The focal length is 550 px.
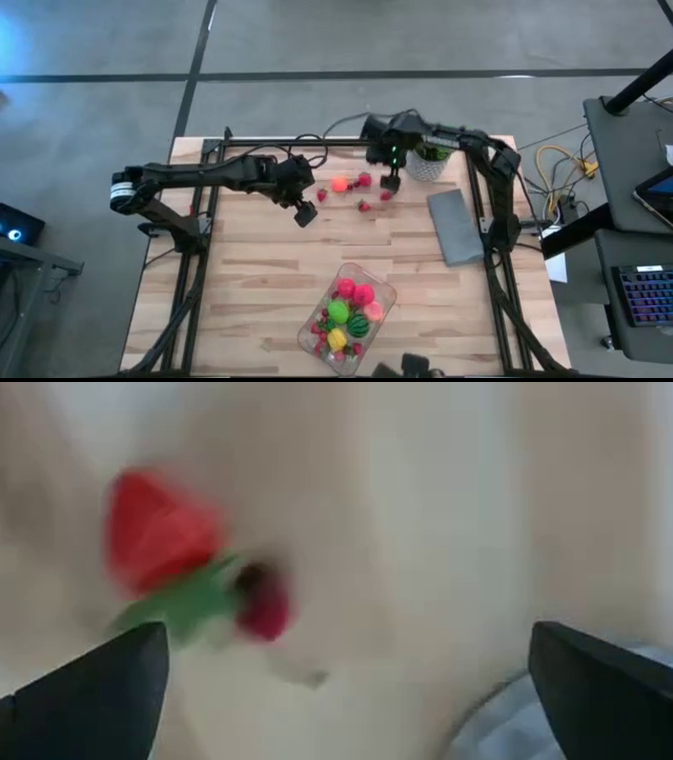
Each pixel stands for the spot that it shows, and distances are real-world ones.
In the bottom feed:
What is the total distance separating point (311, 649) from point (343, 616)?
1.6cm

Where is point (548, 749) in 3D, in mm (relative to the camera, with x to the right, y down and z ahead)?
(62, 53, 168)

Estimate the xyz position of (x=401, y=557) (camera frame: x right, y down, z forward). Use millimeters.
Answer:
(20, -4, 176)

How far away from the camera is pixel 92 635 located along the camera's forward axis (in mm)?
180

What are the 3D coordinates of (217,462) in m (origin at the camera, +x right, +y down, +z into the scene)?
(-0.035, -0.032, 0.160)

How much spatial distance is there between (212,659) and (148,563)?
2.08 inches

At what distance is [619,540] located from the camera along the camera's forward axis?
0.588ft

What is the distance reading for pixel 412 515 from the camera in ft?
0.561

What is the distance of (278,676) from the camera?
0.191 metres

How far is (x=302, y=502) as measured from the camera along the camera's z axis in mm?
167

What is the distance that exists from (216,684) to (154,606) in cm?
5.0

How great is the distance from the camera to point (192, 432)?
0.512ft

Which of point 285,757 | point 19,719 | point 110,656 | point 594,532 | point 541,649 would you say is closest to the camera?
point 19,719

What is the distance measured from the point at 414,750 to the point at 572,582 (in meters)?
0.082

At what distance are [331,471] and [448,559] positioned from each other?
1.86 inches

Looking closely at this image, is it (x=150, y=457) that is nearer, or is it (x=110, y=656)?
(x=110, y=656)

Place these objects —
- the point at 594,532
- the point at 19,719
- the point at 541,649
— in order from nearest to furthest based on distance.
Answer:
the point at 19,719, the point at 541,649, the point at 594,532

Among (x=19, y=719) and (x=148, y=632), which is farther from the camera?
(x=148, y=632)

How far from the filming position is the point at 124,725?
0.084m

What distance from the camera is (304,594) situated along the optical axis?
0.179 m

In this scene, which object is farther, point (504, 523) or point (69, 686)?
point (504, 523)

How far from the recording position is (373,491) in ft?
0.548

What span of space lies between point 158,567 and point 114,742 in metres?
0.072
